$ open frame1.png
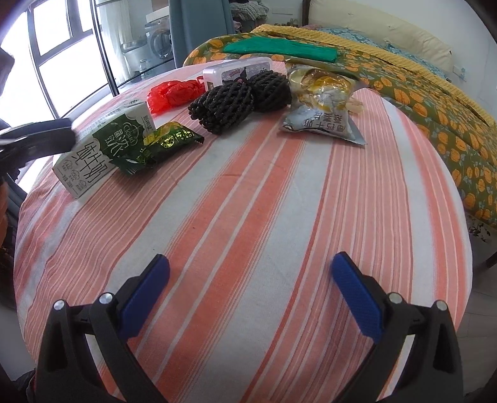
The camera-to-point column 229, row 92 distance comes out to 168 mm.
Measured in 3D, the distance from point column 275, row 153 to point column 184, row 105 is 170 mm.
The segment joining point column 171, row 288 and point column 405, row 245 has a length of 166 mm.
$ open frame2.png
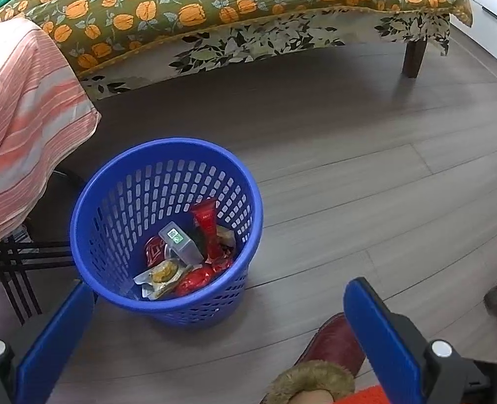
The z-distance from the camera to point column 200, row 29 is 523 mm.
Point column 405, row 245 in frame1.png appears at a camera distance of 109 mm.
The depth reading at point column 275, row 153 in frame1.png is 170 mm.
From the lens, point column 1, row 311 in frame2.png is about 531 mm away.
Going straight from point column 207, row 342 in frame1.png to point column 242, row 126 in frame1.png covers 195 mm.
